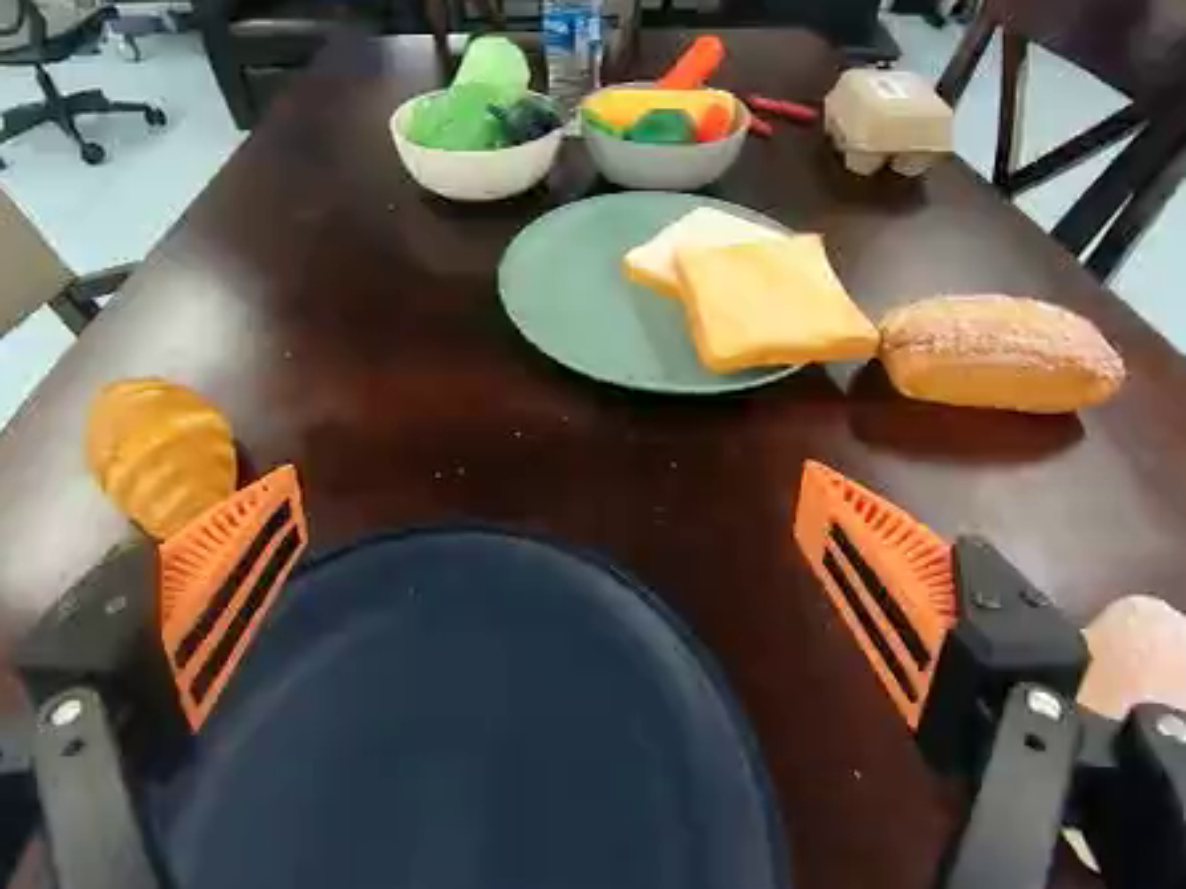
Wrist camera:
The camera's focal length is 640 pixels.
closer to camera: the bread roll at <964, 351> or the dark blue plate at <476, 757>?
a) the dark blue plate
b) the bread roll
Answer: a
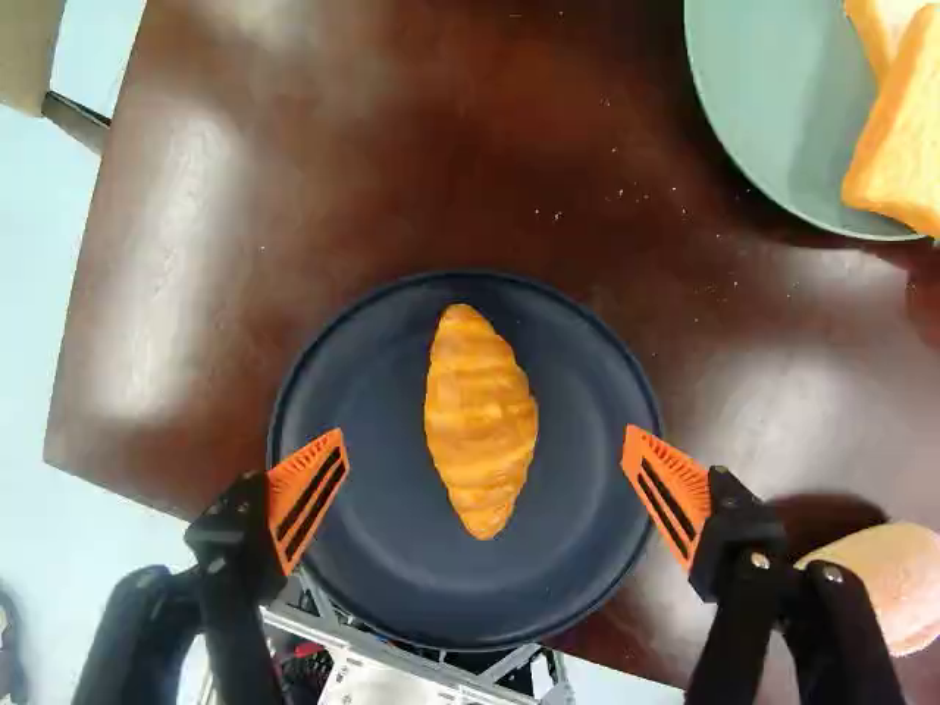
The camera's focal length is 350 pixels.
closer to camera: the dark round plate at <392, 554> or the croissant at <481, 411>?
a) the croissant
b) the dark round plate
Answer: a
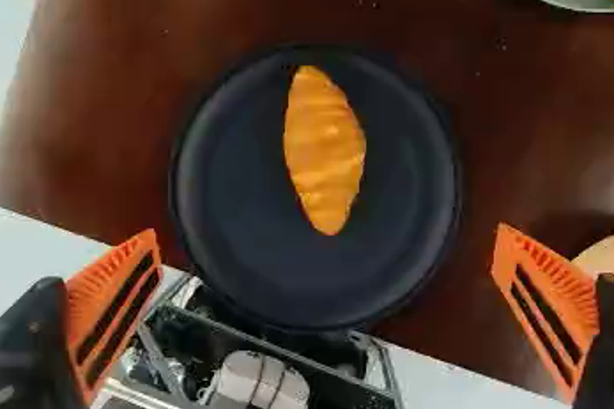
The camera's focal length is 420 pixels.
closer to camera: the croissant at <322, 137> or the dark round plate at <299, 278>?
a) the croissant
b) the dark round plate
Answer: a
